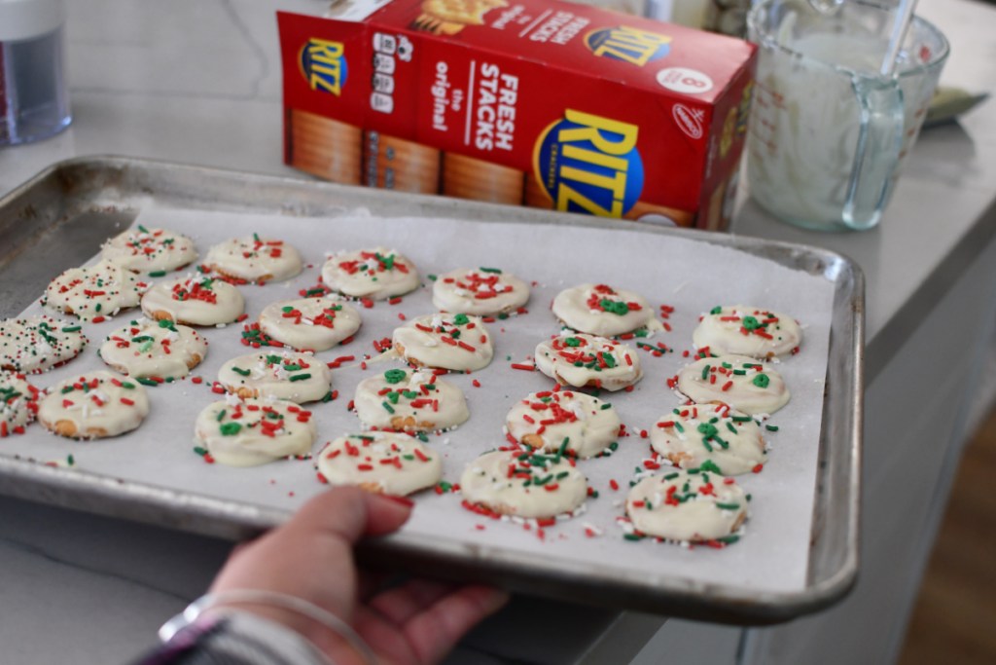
> Which lies at a shorter distance from the camera: the spot at (460, 287) or the cookie with green sprinkles at (524, 484)?
A: the spot at (460, 287) B: the cookie with green sprinkles at (524, 484)
B
> Relative to the camera, is the white chocolate covered cookie at (687, 505) farther off than the spot at (412, 281)?
A: No B: Yes
A
> Estimate how far from the lens the spot at (907, 250) is.
A: 89.3 cm B: 178.9 cm
A
> For this image, determine the depth of the spot at (62, 125).
A: 54.3 cm B: 96.9 cm
B
